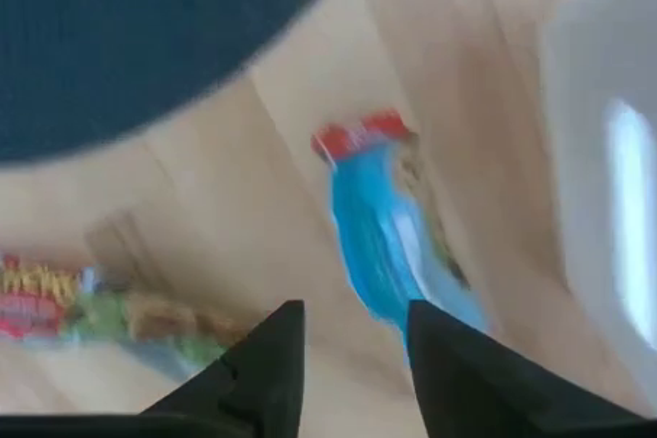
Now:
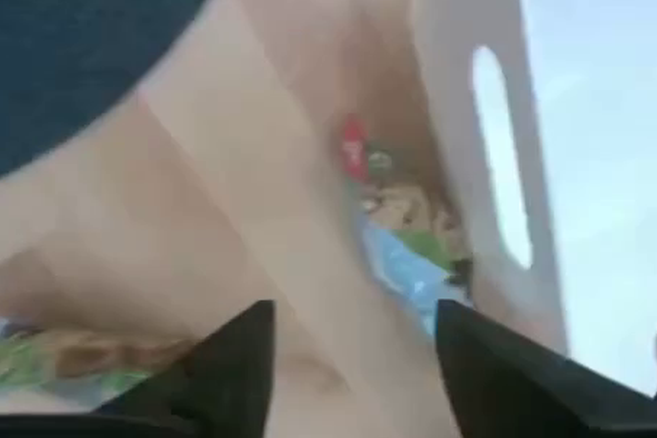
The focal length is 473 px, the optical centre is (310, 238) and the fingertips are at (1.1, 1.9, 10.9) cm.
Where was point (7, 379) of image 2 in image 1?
[97, 329]
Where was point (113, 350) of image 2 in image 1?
[189, 319]
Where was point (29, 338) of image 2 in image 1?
[118, 295]
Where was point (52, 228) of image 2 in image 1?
[151, 194]
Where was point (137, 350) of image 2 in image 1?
[211, 322]
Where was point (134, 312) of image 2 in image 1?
[212, 285]
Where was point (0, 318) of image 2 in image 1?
[95, 271]
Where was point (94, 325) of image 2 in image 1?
[176, 290]
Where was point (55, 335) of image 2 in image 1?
[139, 298]
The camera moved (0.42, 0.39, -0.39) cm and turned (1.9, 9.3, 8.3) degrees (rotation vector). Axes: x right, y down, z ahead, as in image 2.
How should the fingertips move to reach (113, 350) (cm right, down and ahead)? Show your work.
Same point in image 1: (189, 319)
Lens distortion: small
Corrected for the turn = (189, 319) rotated by (-1.9, -9.3, -8.3) degrees = (117, 364)
Parallax in y = 364 - 350 = 14 px
Pixels from centre = 364 - 238 = 126 px
Depth = (focal length · move down - pixels from centre · move ahead) / parallax = (473 · 0.39 - 126 · (-0.39)) / 14 = (184.47 - (-49.14)) / 14 = 233.61 / 14 = 16.7 cm
Right of the camera = (x - centre x) · depth / focal length = (113 - 310) · 16.7 / 473 = -7.0 cm
Down from the camera = (y - centre y) · depth / focal length = (350 - 238) · 16.7 / 473 = 4.0 cm
Offset = (right, down, depth) - fingertips = (-7.0, 4.0, 16.7) - (1.1, 1.9, 10.9) = (-8.1, 2.1, 5.8) cm
If I closed now, would that point be between the fingertips? no
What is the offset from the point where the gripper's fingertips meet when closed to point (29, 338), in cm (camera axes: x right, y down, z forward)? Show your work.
Same point in image 1: (118, 295)
Lens distortion: small
Corrected for the turn = (118, 295) rotated by (-1.9, -9.3, -8.3) degrees = (33, 352)
Parallax in y = 352 - 338 = 14 px
Pixels from centre = 352 - 238 = 114 px
Depth = (focal length · move down - pixels from centre · move ahead) / parallax = (473 · 0.39 - 114 · (-0.39)) / 14 = (184.47 - (-44.46)) / 14 = 228.93 / 14 = 16.4 cm
Right of the camera = (x - centre x) · depth / focal length = (29 - 310) · 16.4 / 473 = -9.7 cm
Down from the camera = (y - centre y) · depth / focal length = (338 - 238) · 16.4 / 473 = 3.5 cm
Offset = (right, down, depth) - fingertips = (-9.7, 3.5, 16.4) - (1.1, 1.9, 10.9) = (-10.8, 1.6, 5.5) cm
If I closed now, would that point be between the fingertips? no
